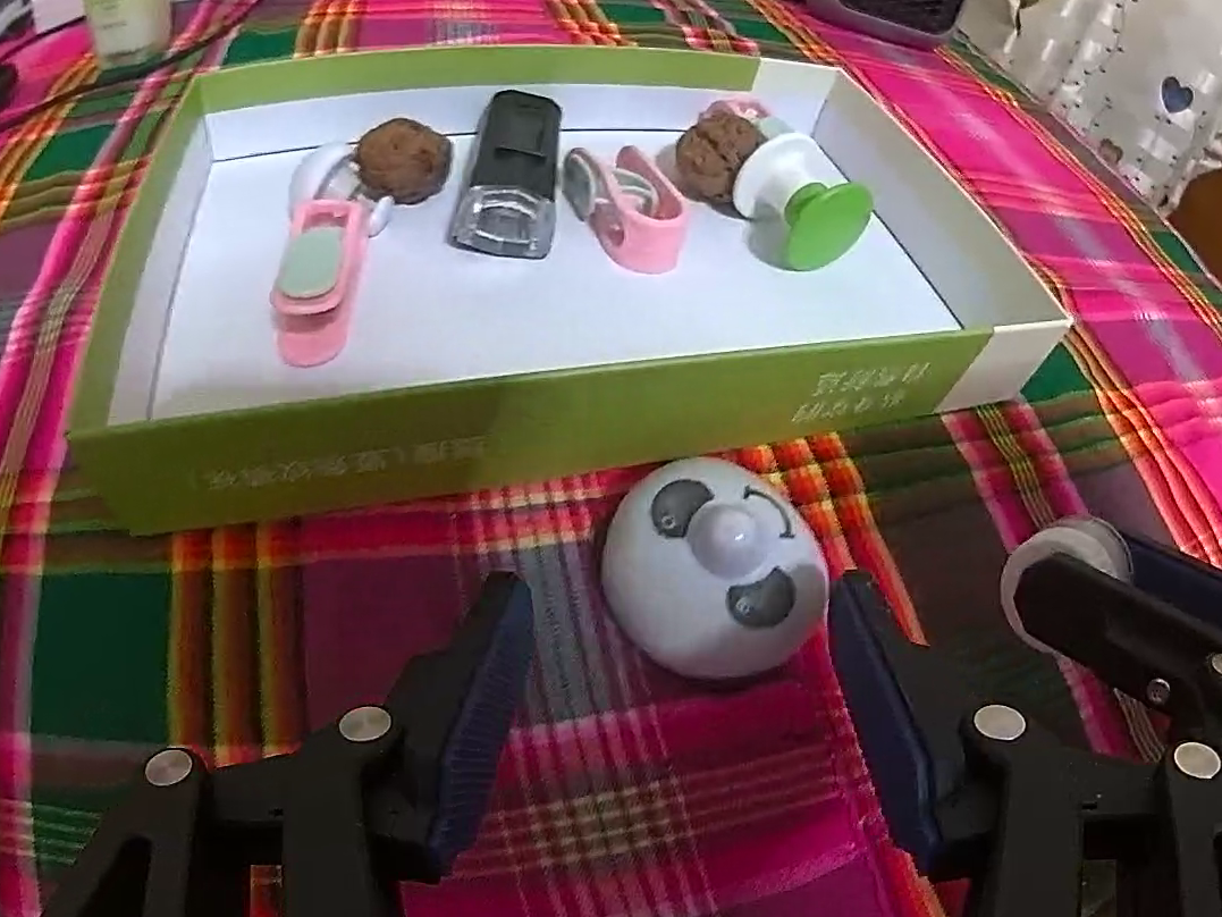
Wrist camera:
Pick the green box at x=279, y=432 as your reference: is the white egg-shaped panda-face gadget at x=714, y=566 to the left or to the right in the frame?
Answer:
right
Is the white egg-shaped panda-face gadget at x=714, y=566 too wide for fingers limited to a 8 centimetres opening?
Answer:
no
